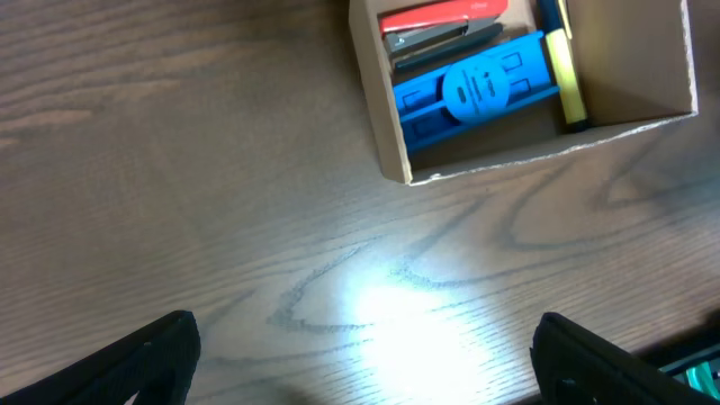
wrist-cam gripper alignment to the yellow highlighter	right: 6.1 inches, then up: 2.6 inches
tool-frame planar fingertip move to the blue magnetic whiteboard duster	right: 3.5 inches, then up: 1.1 inches
fingertip plane to the yellow highlighter	9.9 inches
